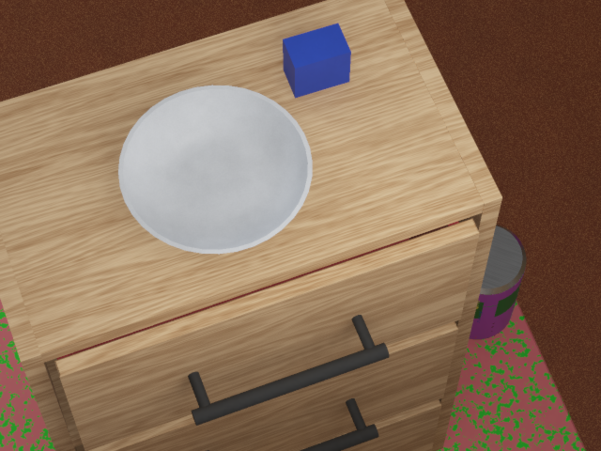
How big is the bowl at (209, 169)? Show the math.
Actual size ≈ 12.6 cm
Edges: (118, 169), (312, 169)
Size in pixels = 312 - 118 = 194 px
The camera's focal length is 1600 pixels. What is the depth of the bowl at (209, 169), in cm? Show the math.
Depth = focal length · actual size / size in pixels = 1600 · 12.6 / 194 = 103.9 cm
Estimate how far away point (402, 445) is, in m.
1.403
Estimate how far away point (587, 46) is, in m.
2.469
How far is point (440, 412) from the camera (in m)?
1.400
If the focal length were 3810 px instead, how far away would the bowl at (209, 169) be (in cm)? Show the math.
Depth = focal length · actual size / size in pixels = 3810 · 12.6 / 194 = 247.5 cm
